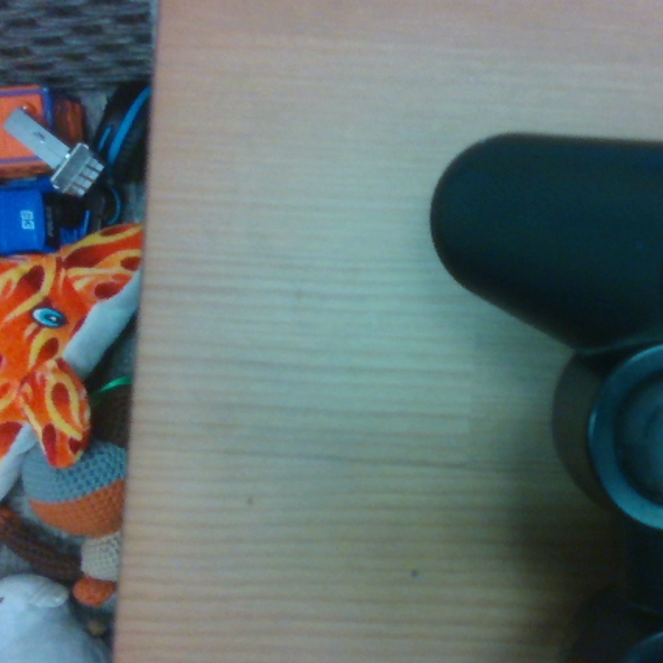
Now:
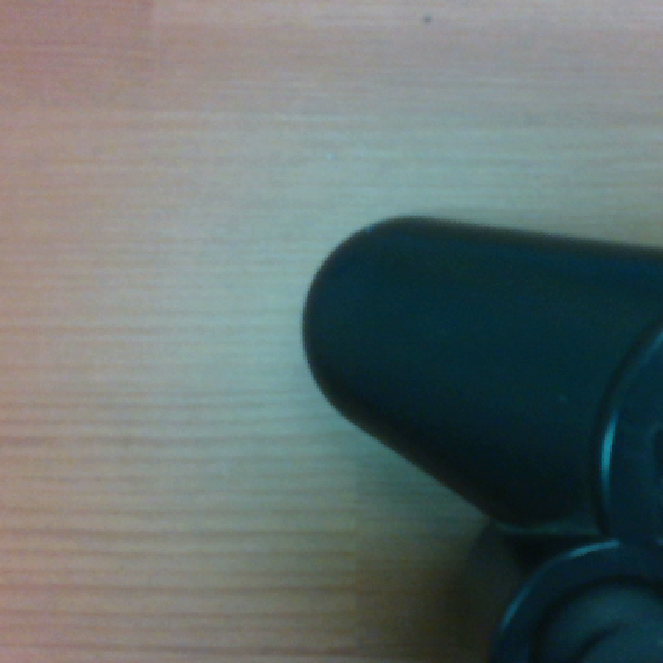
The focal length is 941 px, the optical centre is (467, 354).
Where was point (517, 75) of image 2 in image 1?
[619, 23]
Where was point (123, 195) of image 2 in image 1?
[310, 102]
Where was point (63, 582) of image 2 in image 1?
[241, 401]
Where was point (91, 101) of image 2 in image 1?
[290, 29]
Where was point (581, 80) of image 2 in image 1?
out of view
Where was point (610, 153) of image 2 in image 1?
out of view
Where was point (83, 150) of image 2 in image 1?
[281, 65]
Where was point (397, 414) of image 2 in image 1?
[523, 263]
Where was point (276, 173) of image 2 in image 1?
[428, 90]
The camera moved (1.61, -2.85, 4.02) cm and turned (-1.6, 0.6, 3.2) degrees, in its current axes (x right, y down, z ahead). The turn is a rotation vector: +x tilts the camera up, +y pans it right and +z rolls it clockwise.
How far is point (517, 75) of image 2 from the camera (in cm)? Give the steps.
Same point in image 1: (619, 23)
Lens distortion: small
Corrected for the turn = (619, 23) rotated by (1.6, -0.6, -3.2) degrees = (591, -14)
Disparity in y = -14 - 75 = -89 px
Pixels from centre = -14 - 354 = -368 px
Depth = (focal length * move down - pixels from centre * move ahead) / disparity = (941 * (-2.85) - (-368) * 4.02) / (-89) = (-2681.85 - (-1479.36)) / (-89) = -1202.49 / (-89) = 13.5 cm
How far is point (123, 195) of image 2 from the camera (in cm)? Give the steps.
Same point in image 1: (310, 102)
Lens distortion: small
Corrected for the turn = (310, 102) rotated by (1.6, -0.6, -3.2) degrees = (284, 83)
Disparity in x = 284 - 123 = 161 px
Pixels from centre = 284 - 467 = -183 px
Depth = (focal length * move right - pixels from centre * move ahead) / disparity = (941 * 1.61 - (-183) * 4.02) / 161 = (1515.01 - (-735.66)) / 161 = 2250.67 / 161 = 14.0 cm
